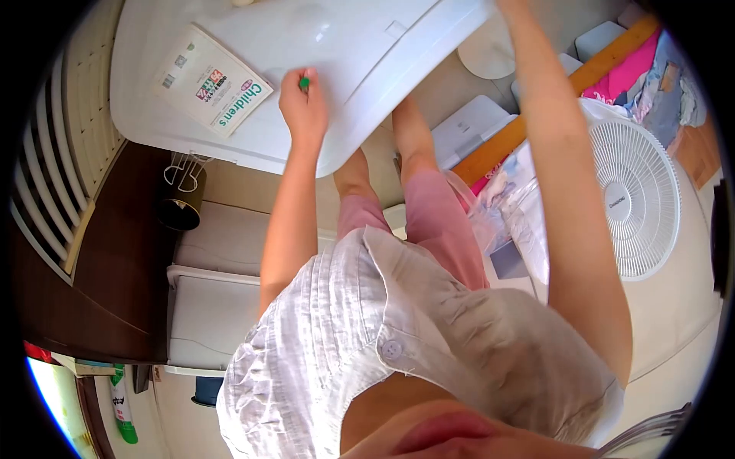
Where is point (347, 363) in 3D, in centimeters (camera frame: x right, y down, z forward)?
(-1.4, 7.6, 12.9)

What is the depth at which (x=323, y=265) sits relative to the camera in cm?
18.4

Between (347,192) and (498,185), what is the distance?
18.60 inches

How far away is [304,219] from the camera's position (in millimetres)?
322

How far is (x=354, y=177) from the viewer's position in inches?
25.99

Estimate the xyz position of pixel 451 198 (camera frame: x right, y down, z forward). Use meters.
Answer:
(0.186, -0.093, 0.514)

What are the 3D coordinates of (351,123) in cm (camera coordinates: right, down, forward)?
(-3.6, -22.5, 42.0)

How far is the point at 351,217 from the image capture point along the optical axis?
0.604 m

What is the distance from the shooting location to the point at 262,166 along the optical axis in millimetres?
434

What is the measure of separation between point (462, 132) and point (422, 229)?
580 millimetres

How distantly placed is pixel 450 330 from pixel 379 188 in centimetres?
127.8

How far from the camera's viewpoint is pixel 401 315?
0.134 m

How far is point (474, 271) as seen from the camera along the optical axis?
0.428 metres

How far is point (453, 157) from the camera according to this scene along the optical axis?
0.812m

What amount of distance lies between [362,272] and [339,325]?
0.148ft

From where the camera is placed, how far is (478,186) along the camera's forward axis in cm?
69.6
